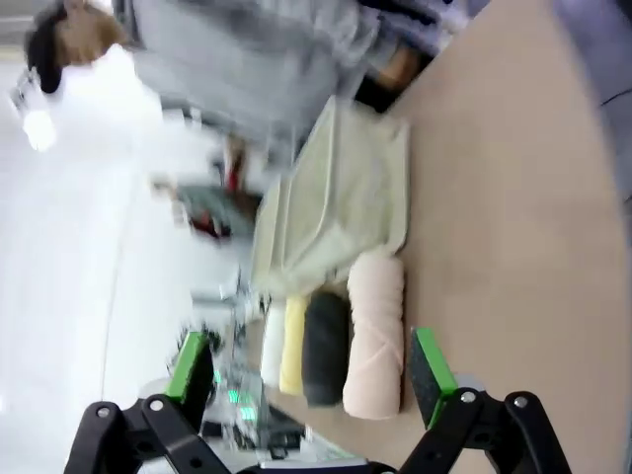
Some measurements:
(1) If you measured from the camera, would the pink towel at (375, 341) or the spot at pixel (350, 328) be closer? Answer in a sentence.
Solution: Of the pink towel at (375, 341) and the spot at pixel (350, 328), the one in front from the camera's view is the pink towel at (375, 341).
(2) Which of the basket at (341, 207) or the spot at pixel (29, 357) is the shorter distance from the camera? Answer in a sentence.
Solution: From the camera's viewpoint, the closer of the basket at (341, 207) and the spot at pixel (29, 357) is the basket at (341, 207).
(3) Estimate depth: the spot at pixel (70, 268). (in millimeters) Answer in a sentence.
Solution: The spot at pixel (70, 268) has a depth from the camera of 3899 mm.
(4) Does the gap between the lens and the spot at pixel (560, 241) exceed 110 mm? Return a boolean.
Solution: True
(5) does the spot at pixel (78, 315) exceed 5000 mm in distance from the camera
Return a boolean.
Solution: False
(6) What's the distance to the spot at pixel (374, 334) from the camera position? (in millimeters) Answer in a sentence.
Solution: The spot at pixel (374, 334) sits 444 mm from the camera.
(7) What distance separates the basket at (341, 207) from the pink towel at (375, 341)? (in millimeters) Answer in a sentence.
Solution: The basket at (341, 207) and the pink towel at (375, 341) sit about 182 mm from each other.
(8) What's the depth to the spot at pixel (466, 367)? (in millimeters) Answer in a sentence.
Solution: Measured from the camera, the spot at pixel (466, 367) is 347 mm away.
